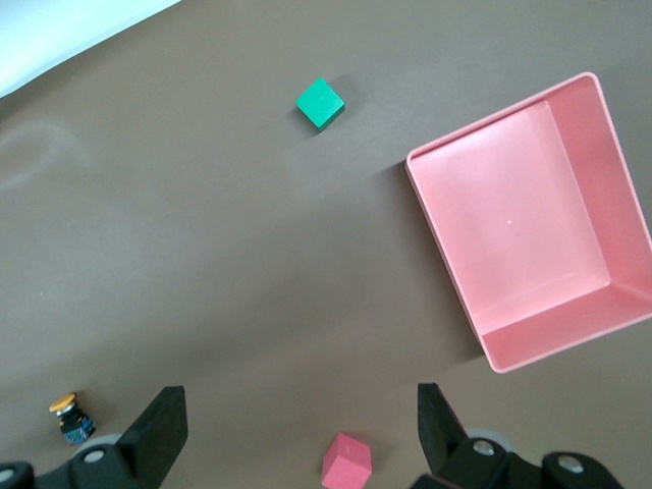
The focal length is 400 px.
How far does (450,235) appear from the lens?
597 mm

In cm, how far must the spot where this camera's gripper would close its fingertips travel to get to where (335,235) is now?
45.0

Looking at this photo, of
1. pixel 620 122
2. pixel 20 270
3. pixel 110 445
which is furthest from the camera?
pixel 20 270

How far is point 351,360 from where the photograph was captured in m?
0.642

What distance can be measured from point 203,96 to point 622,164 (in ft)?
1.862

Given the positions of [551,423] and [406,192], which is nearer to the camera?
[406,192]

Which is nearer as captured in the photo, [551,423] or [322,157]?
[322,157]

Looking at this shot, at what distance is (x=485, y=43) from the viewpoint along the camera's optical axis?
0.545m

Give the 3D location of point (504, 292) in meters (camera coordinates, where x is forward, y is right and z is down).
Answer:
(0.610, 0.274, 0.073)

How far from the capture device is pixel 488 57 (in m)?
0.549

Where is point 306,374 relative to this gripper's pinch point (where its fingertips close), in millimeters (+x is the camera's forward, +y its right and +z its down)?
(487, -26, 152)

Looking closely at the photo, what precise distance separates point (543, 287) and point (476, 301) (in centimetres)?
10.4

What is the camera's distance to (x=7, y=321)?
2.160 feet

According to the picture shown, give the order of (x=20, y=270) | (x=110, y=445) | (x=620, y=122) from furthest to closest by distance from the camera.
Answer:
1. (x=20, y=270)
2. (x=620, y=122)
3. (x=110, y=445)

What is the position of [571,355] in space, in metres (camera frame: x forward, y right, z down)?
(0.622, 0.386, 0.173)

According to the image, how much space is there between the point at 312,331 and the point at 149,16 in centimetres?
52.8

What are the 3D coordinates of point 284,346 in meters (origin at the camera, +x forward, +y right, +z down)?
(0.644, -0.071, 0.165)

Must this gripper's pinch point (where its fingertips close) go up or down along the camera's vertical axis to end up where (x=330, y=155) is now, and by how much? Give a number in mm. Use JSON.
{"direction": "up", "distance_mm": 195}

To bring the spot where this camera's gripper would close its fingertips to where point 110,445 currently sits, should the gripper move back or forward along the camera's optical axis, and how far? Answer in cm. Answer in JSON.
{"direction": "back", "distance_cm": 5.7}

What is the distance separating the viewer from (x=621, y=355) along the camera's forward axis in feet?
2.027

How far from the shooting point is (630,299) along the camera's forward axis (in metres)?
0.547

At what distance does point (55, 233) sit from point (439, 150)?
24.19 inches

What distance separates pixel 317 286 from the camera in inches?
24.53

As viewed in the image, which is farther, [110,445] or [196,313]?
[196,313]

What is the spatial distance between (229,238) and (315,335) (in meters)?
0.206

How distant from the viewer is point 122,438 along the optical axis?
4.48 inches

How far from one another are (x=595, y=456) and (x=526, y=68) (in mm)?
632
